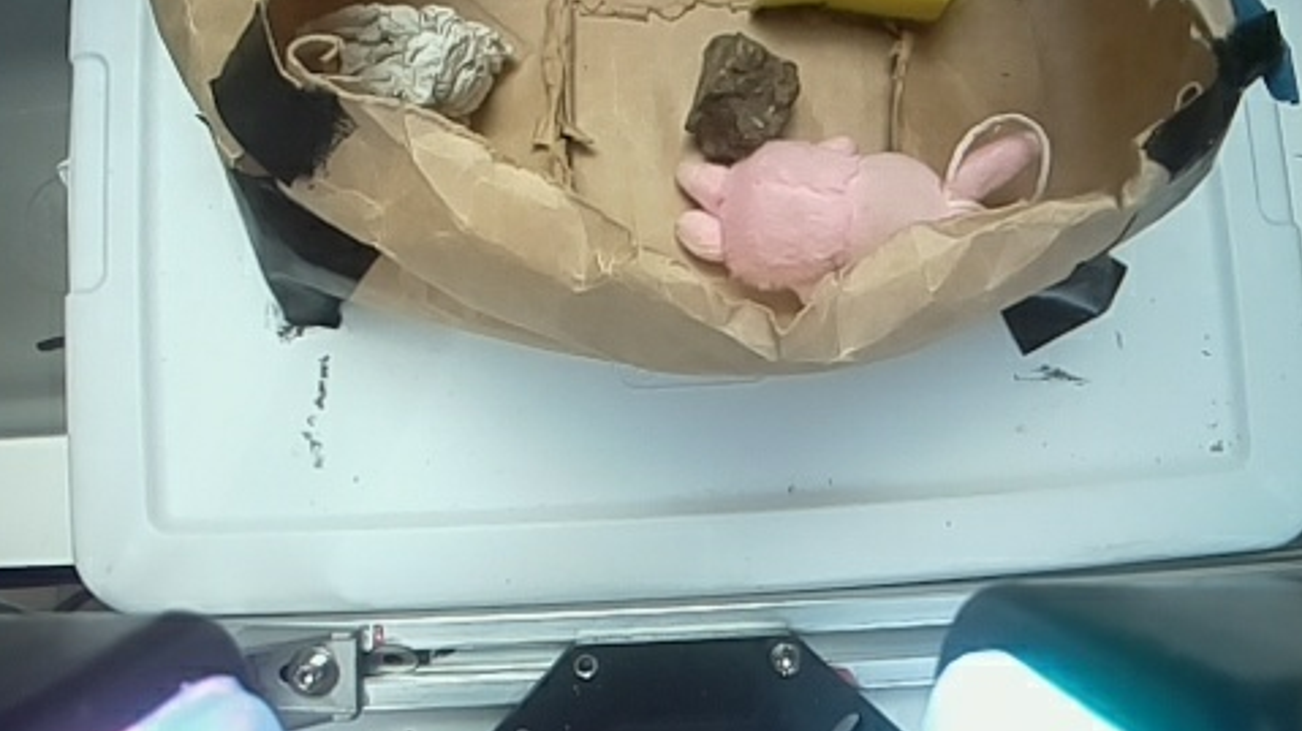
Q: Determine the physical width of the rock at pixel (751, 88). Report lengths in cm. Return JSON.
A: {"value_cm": 2.9}
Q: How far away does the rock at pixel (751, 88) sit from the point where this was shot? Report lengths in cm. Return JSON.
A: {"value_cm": 26.2}
